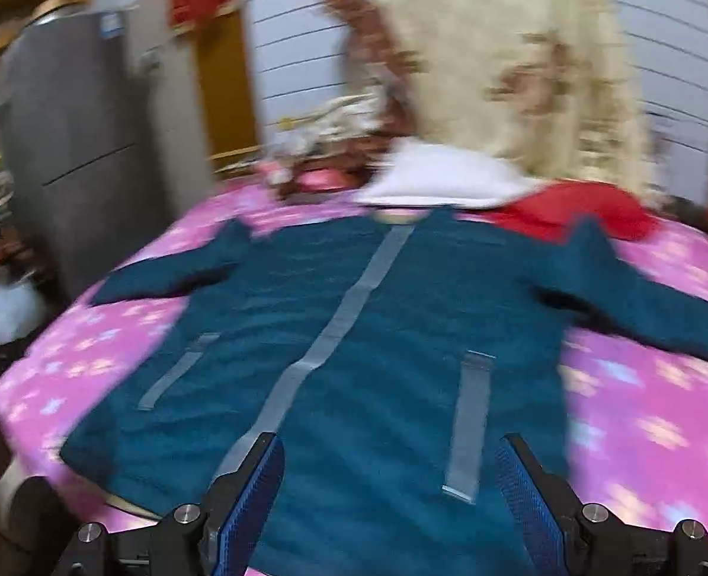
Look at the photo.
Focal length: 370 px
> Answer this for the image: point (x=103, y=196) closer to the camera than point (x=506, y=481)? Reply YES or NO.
NO
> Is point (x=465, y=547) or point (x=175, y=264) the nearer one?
Point (x=465, y=547).
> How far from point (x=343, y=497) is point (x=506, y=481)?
It comes to 188 millimetres.
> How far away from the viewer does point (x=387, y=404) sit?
The camera is 320 millimetres from point (x=387, y=404).
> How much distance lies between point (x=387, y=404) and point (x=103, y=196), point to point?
Best guess: 1515 millimetres.
